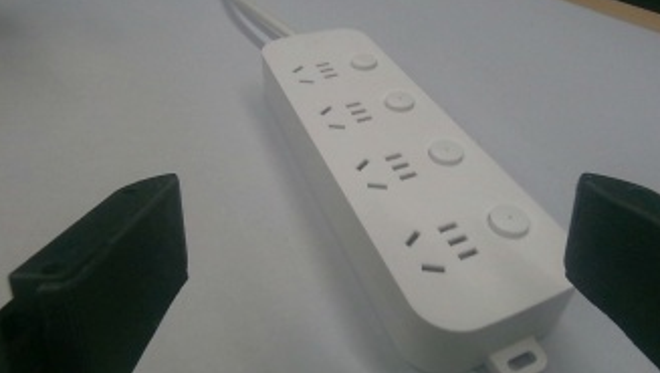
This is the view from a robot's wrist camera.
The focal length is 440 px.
Between the point at (85,3) and the point at (172,168), the one lying at greater depth is the point at (85,3).
Of the point at (208,93) and the point at (210,309), the one sitting further away is the point at (208,93).
Between the point at (15,150) and the point at (91,234), the one more in the foreground is the point at (91,234).
In camera coordinates, the point at (463,249) has a depth of 6.0 in.
Taking depth into account, the point at (210,309) and the point at (463,249) are 3.8 in apart.
